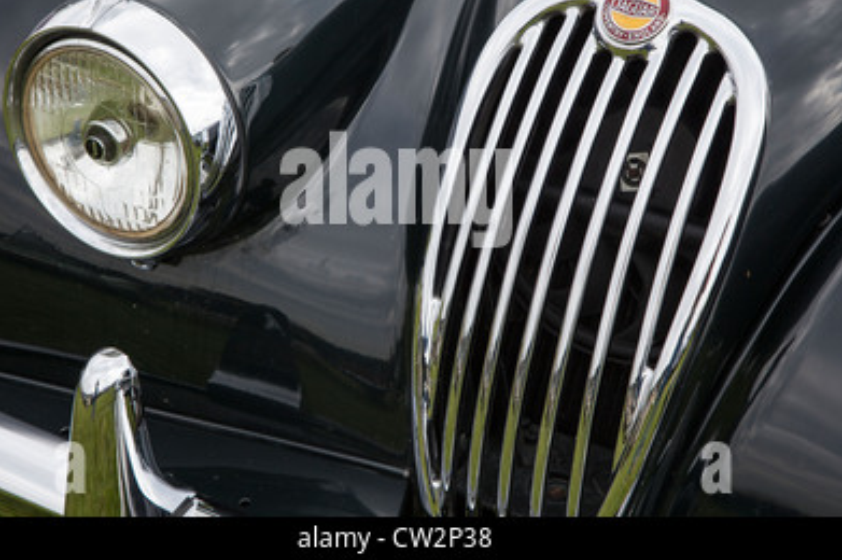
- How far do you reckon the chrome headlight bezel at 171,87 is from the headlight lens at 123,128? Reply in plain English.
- 0.06m
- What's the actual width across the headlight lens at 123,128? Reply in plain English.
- About 0.17m.
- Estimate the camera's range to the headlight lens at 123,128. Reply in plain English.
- 1.52m or so.
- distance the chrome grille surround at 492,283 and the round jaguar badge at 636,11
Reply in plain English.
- I get 0.23m.
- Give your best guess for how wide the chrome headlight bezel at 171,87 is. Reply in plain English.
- About 0.20m.
